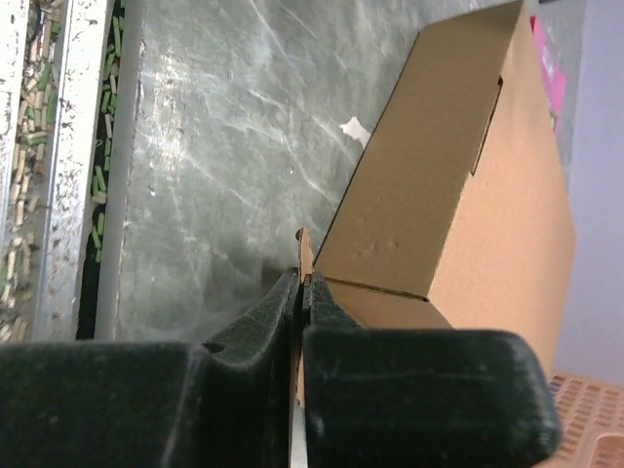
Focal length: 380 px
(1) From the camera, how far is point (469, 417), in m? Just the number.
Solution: 0.030
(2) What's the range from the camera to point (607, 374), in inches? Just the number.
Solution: 23.6
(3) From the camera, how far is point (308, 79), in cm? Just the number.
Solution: 17.9
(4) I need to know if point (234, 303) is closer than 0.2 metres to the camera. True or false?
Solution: True
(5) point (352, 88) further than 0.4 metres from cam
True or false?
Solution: False
